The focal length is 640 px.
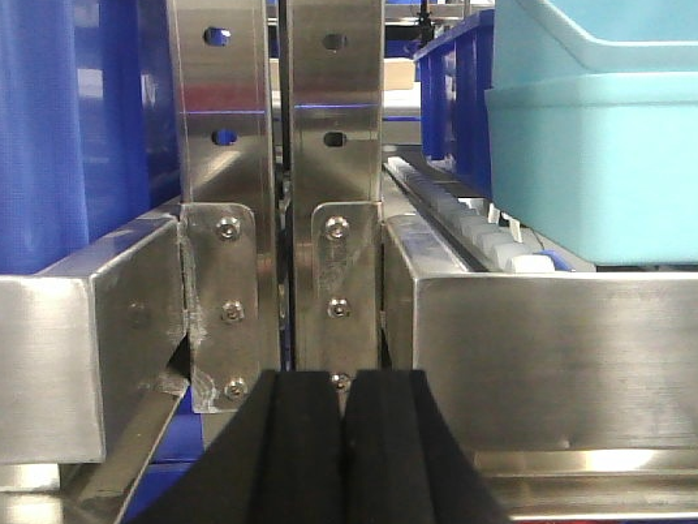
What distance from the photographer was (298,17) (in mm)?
300

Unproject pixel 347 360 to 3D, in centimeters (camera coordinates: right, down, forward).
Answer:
(-0.1, 5.6, 36.9)

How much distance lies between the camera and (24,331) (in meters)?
0.214

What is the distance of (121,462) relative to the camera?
0.868ft

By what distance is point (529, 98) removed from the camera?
370 mm

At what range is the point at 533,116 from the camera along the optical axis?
1.217ft

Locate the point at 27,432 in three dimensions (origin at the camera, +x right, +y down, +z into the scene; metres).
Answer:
(-0.108, 0.057, 0.219)

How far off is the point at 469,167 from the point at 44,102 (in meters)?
0.392

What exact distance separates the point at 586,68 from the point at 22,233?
0.275 metres

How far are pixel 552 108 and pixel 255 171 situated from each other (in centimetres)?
16.8

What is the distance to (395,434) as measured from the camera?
95 mm

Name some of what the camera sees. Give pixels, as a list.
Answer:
- roller track [483, 223]

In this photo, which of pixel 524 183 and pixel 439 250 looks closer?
pixel 439 250

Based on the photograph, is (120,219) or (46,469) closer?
(46,469)

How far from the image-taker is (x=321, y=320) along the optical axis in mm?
360

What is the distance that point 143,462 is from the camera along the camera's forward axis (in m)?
0.273

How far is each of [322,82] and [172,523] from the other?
270mm
